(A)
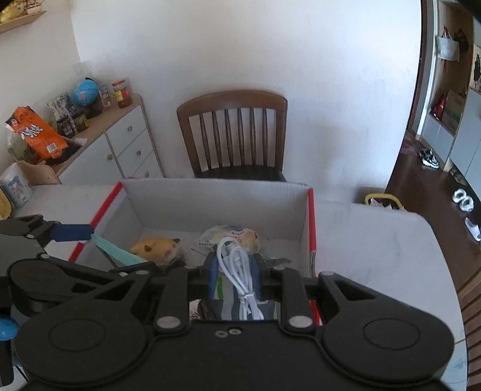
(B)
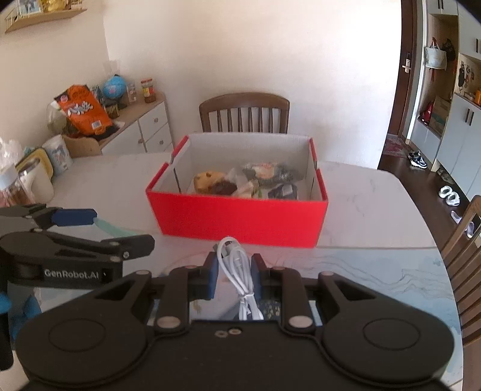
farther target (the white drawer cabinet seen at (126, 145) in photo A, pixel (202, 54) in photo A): the white drawer cabinet seen at (126, 145) in photo A
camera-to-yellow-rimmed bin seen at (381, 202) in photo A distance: 103.9 cm
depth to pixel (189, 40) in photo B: 89.4 cm
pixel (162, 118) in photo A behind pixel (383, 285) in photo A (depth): 75.2 cm
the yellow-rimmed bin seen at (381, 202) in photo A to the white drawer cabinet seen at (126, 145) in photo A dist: 131.7 cm
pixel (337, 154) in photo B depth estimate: 120.1 cm
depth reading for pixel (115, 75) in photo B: 98.4 cm
